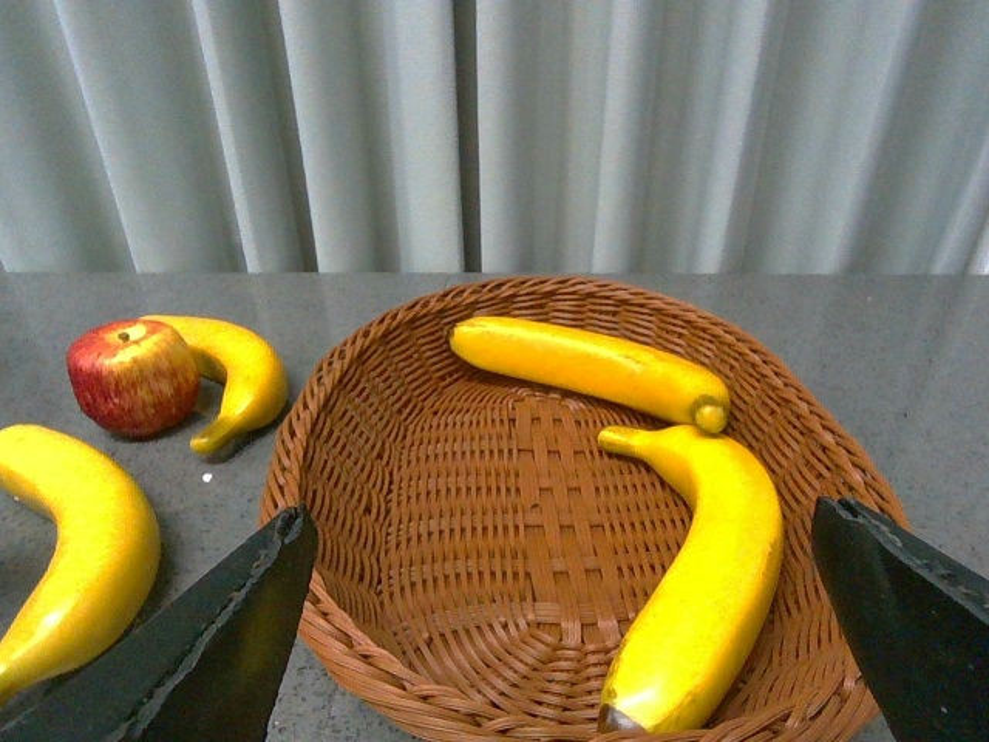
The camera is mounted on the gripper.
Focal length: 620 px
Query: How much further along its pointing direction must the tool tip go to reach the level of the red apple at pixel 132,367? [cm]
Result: about 24.2 cm
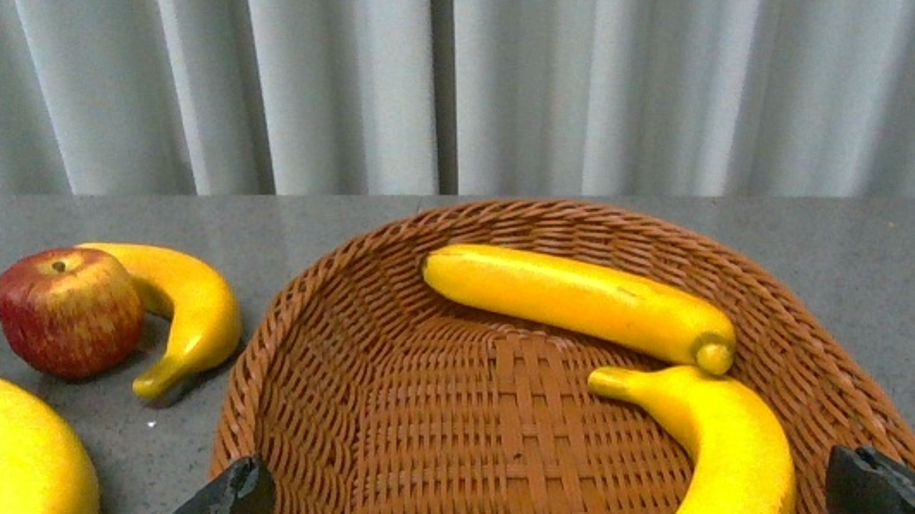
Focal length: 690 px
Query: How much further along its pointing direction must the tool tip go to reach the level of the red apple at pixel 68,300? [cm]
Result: about 24.2 cm
